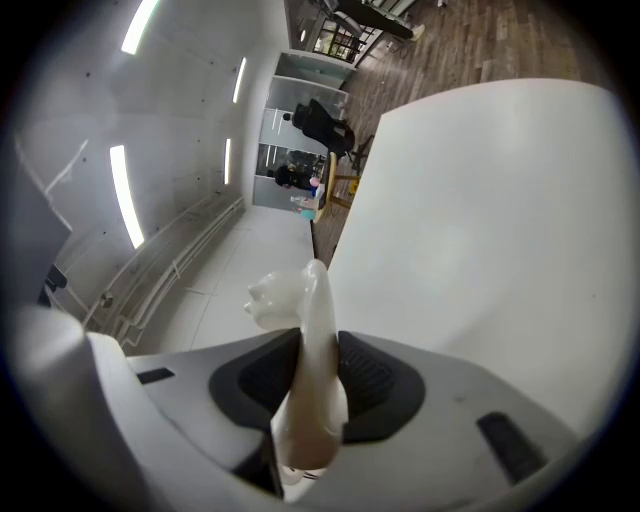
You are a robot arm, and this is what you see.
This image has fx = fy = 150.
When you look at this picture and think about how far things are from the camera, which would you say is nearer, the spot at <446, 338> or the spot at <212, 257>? spot at <446, 338>
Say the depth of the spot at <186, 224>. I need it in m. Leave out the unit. 3.08
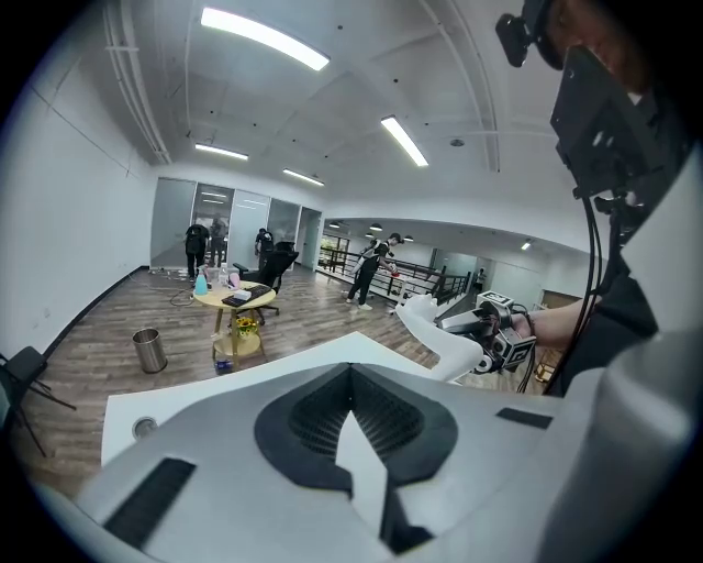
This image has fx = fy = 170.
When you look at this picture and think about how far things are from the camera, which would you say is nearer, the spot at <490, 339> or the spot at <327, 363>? spot at <490, 339>
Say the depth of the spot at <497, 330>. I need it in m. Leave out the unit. 0.23
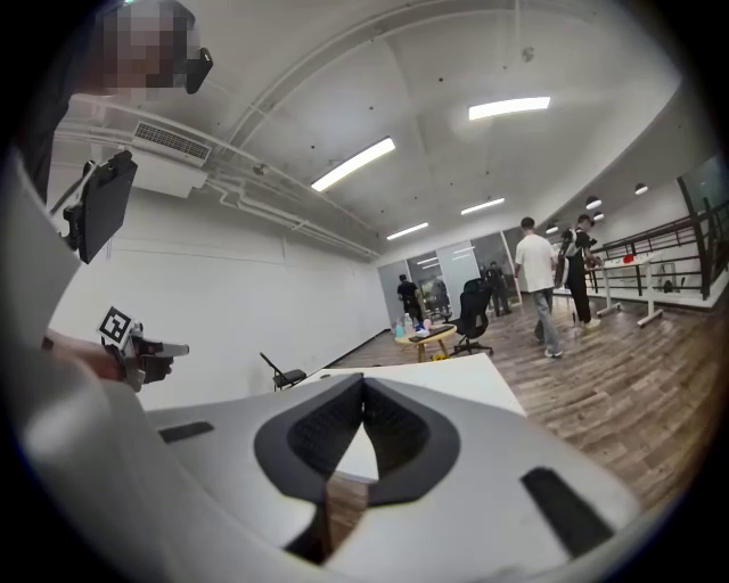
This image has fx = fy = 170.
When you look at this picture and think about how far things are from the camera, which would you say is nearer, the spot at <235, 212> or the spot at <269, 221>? spot at <235, 212>
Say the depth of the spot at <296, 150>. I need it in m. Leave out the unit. 2.23
